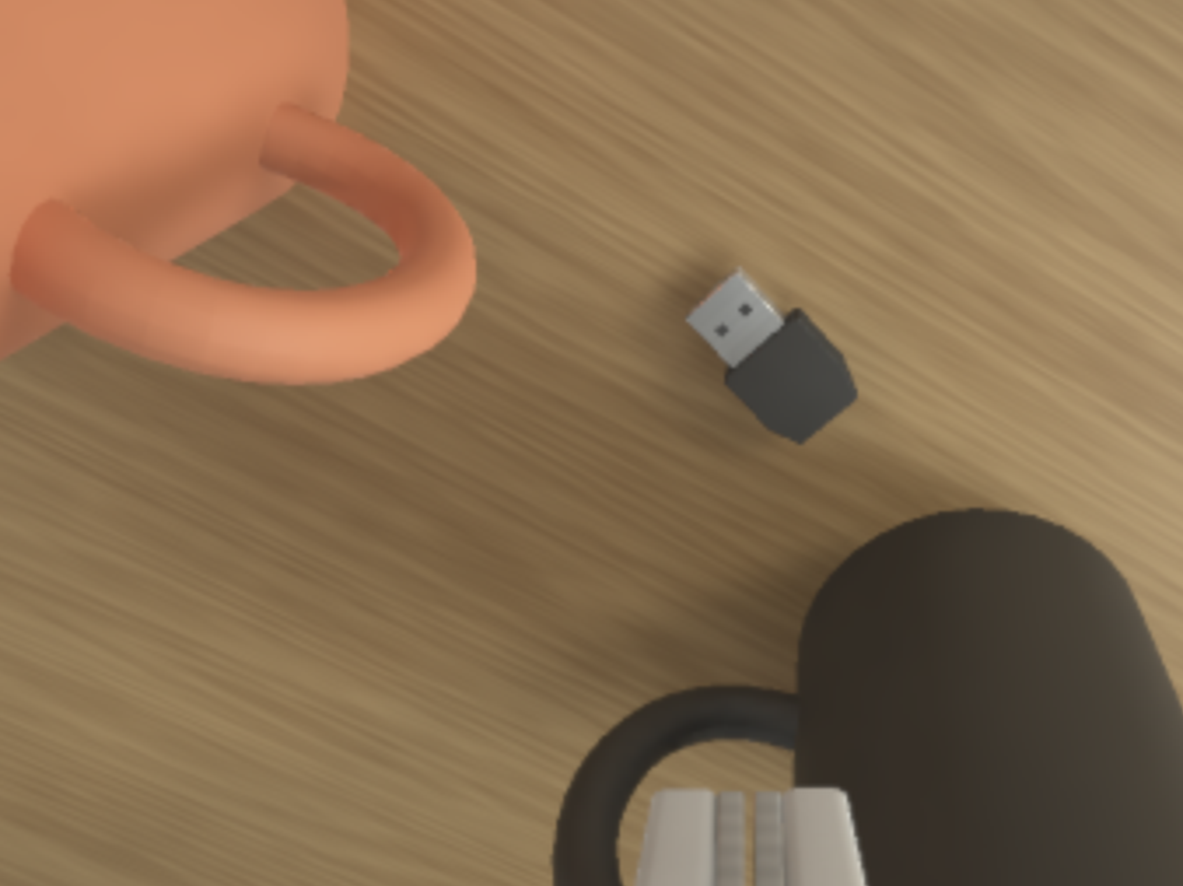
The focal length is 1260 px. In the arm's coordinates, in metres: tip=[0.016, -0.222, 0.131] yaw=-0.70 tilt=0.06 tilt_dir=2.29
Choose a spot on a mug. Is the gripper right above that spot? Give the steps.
Mug: pixel (1013, 856)
Where the gripper would land: (781, 431)
Error right in the image ≈ 0.030 m
Error up in the image ≈ -0.018 m
Image right, in the arm's axes = (cos(yaw), sin(yaw)) = (cos(-0.70), sin(-0.70)) = (0.765, -0.644)
Image up, in the arm's axes = (-sin(yaw), cos(yaw)) = (0.644, 0.765)
Move = error right · image right + error up · image up = 0.030 · (0.765, -0.644) + (-0.018) · (0.644, 0.765) = (0.011, -0.033) m
Target = tip + move = (0.016, -0.222) + (0.011, -0.033) = (0.027, -0.255) m
Length of the move = √(0.011² + (-0.033)²) = 0.035 m
Lined up (within 0.02 m)? 0.035 ≥ 0.02, so no
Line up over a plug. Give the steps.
Plug: pixel (775, 358)
Where the gripper would land: (781, 431)
Error right in the image ≈ -0.001 m
Error up in the image ≈ 0.014 m
Image right, in the arm's axes = (cos(yaw), sin(yaw)) = (cos(-0.70), sin(-0.70)) = (0.765, -0.644)
Image up, in the arm's axes = (-sin(yaw), cos(yaw)) = (0.644, 0.765)
Move = error right · image right + error up · image up = -0.001 · (0.765, -0.644) + 0.014 · (0.644, 0.765) = (0.008, 0.011) m
Target = tip + move = (0.016, -0.222) + (0.008, 0.011) = (0.024, -0.211) m
Length of the move = √(0.008² + 0.011²) = 0.014 m
Lined up to begin with (within 0.02 m)? 0.014 < 0.02, so yes
